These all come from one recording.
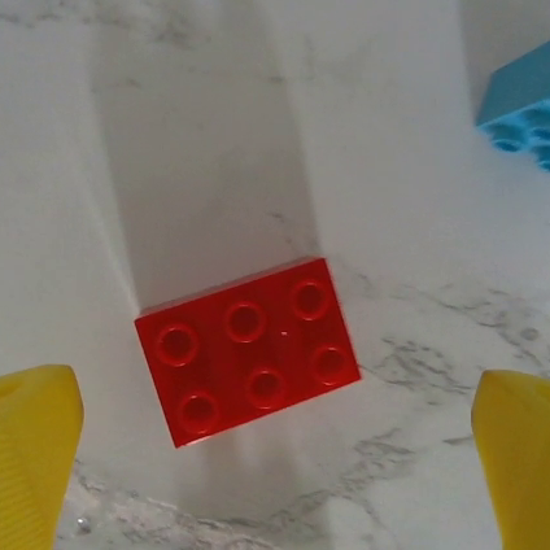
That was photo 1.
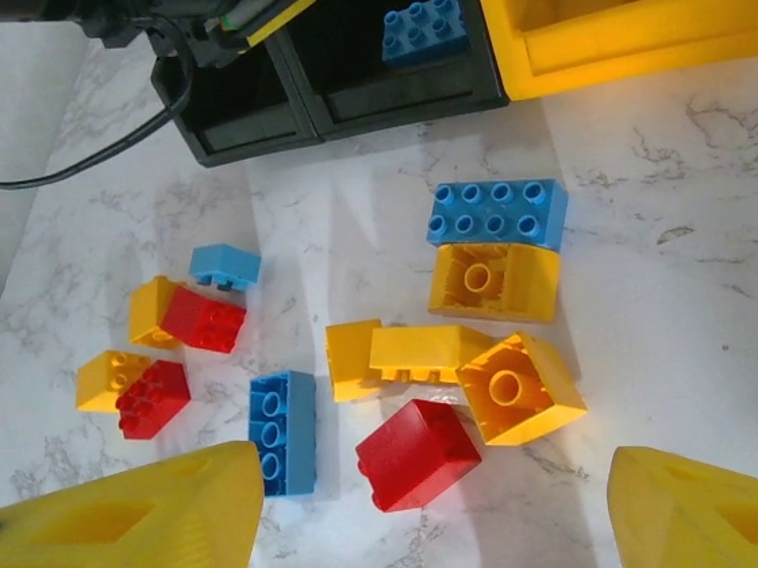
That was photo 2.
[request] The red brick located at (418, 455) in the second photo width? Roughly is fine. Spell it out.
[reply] five centimetres
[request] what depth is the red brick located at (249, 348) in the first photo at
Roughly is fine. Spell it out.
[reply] twelve centimetres
